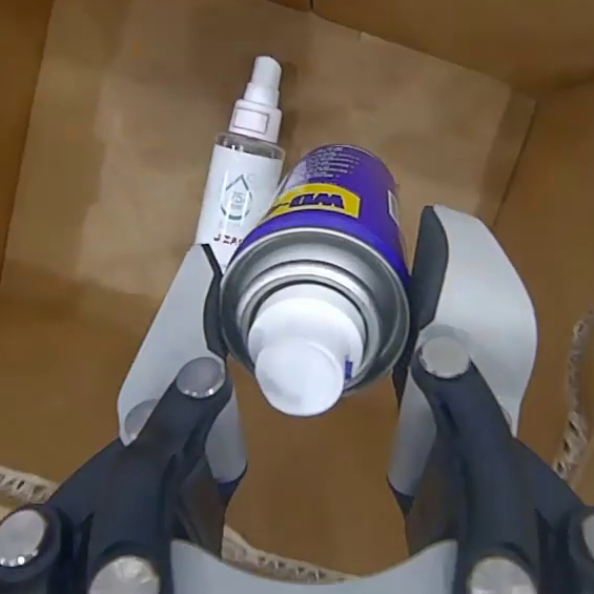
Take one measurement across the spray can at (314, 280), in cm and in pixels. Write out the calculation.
True span ~ 3.8 cm
Endpoints: (223, 280), (407, 280)
Apparent span = 407 - 223 = 184 px
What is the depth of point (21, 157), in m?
0.301
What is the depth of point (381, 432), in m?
0.303
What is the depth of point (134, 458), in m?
0.072
